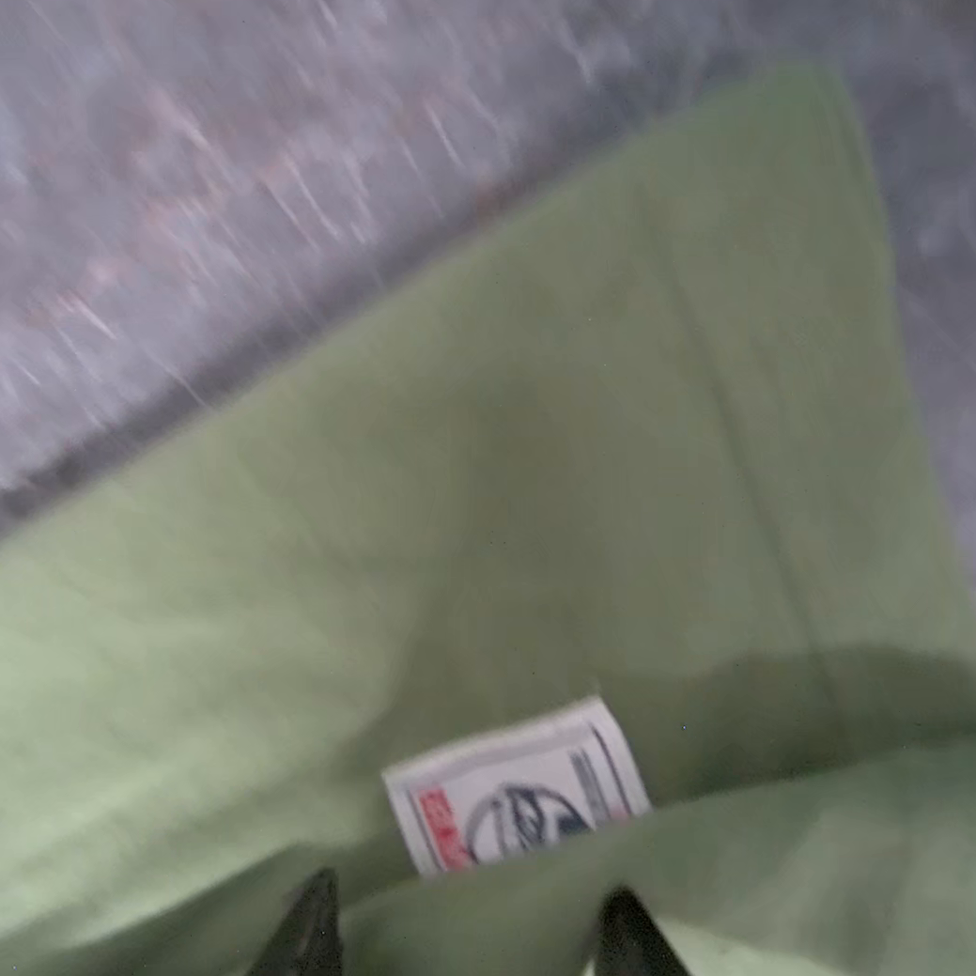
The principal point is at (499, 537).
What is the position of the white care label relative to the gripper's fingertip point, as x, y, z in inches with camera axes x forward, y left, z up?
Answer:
(0.5, -0.2, 0.4)
